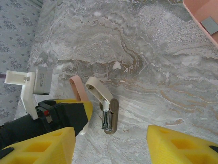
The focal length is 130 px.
the staples at <208, 25> / the spot at <119, 130> distance: 213 millimetres.
point-to-point distance the stapler at <109, 118>–the table at <153, 68>: 116 millimetres.
Euclidean the pink tray at <203, 10>–the spot at <50, 133>: 248 millimetres.
